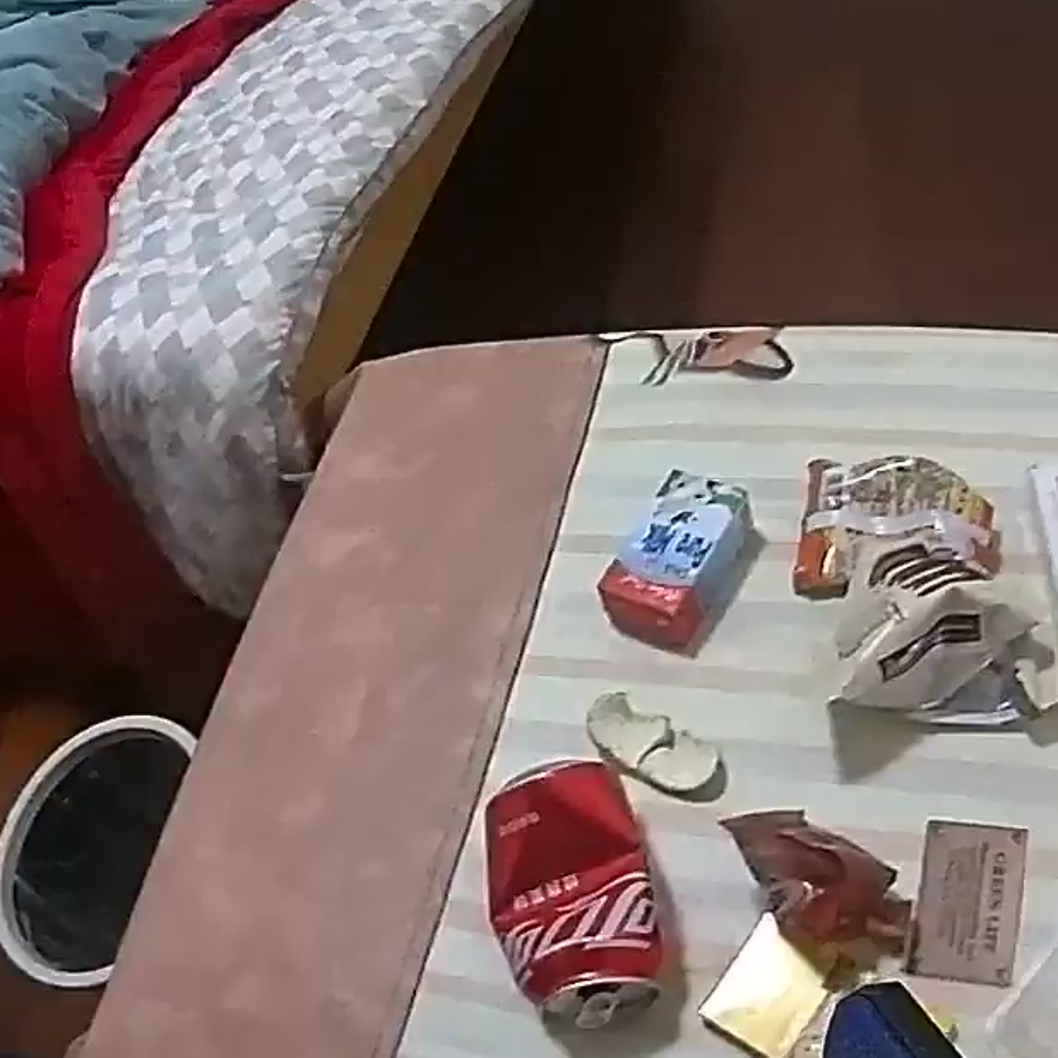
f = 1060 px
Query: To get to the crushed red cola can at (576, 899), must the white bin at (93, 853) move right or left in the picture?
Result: Right
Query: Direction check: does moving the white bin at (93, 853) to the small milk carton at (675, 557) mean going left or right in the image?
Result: Right
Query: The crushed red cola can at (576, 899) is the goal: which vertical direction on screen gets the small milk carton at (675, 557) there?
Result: Down
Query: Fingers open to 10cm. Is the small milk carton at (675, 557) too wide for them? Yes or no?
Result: No
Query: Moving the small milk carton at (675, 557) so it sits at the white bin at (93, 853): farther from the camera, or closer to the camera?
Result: Farther
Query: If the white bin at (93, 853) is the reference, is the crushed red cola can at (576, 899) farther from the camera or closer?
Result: Closer
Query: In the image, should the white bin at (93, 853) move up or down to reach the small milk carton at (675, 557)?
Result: Up
